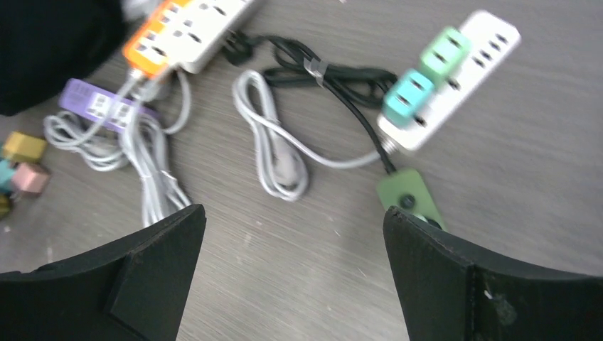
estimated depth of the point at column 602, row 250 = 27 centimetres
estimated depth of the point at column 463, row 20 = 34 centimetres
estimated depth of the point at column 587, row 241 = 28 centimetres
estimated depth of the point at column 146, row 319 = 9 centimetres
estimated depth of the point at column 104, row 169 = 42 centimetres
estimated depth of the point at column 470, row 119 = 32 centimetres
